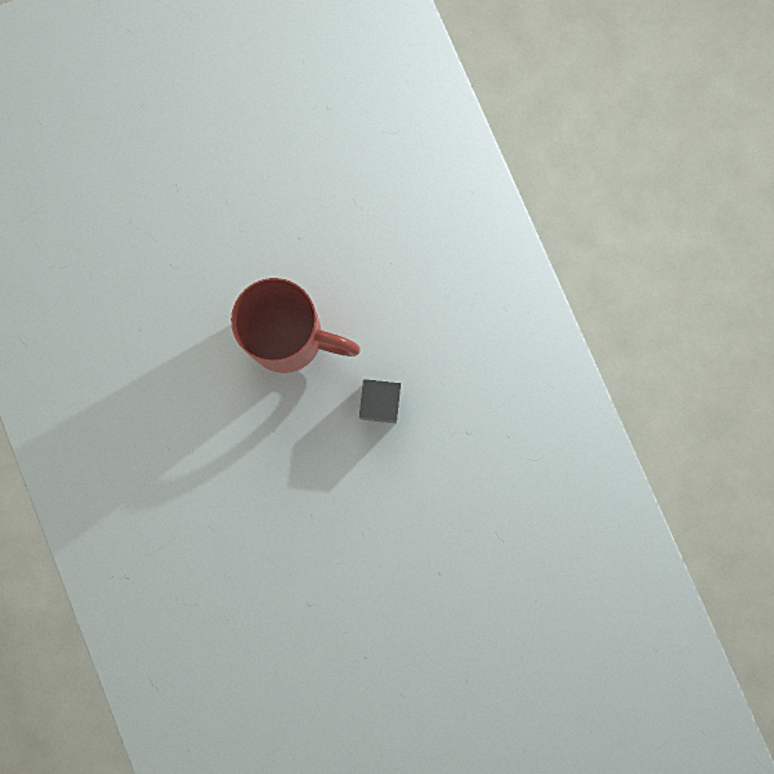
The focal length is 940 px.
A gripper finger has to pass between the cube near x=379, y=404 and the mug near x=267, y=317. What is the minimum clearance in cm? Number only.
2.1
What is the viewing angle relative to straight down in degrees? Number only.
6
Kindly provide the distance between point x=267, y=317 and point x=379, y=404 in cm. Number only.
13.3
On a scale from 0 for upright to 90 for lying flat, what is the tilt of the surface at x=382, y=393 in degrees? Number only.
90
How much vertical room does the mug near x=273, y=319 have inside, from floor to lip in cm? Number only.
7.7
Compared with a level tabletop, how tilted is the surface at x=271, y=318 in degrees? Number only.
0
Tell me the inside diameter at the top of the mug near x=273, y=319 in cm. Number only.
6.7
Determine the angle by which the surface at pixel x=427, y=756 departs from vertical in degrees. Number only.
90
